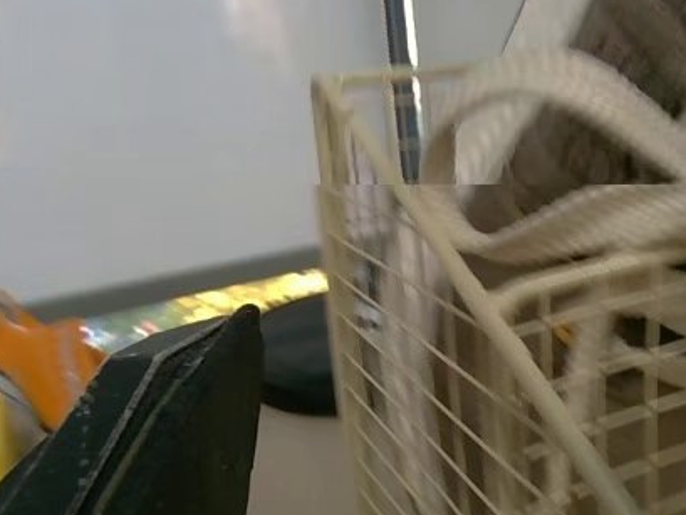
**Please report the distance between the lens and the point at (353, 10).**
Close to 81 centimetres.

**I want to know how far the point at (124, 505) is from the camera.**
Estimated at 6 centimetres.

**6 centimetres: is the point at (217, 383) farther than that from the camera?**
yes

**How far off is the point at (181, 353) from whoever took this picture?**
Somewhere near 8 centimetres.

